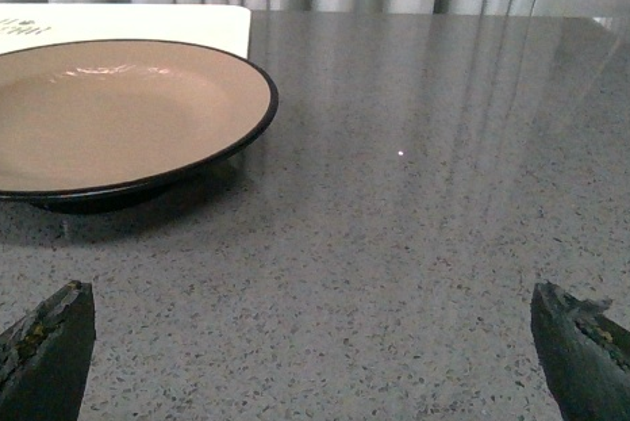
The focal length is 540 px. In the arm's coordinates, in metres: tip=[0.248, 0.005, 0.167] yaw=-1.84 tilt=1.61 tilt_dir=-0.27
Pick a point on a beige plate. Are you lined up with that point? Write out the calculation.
Beige plate: at (68, 123)
Going straight down, the gripper lands: below the picture
Error right in the picture ≈ -0.135 m
Error up in the picture ≈ 0.252 m
Picture right, in the arm's axes = (cos(yaw), sin(yaw)) = (cos(-1.84), sin(-1.84)) = (-0.266, -0.964)
Picture up, in the arm's axes = (-sin(yaw), cos(yaw)) = (0.964, -0.266)
Move = error right × picture right + error up × picture up = -0.135 × (-0.266, -0.964) + 0.252 × (0.964, -0.266) = (0.279, 0.063) m
Goal = tip + move = (0.248, 0.005) + (0.279, 0.063) = (0.527, 0.068) m
Distance to move = √(0.279² + 0.063²) = 0.286 m
Lined up (within 0.02 m)? 0.286 ≥ 0.02, so no
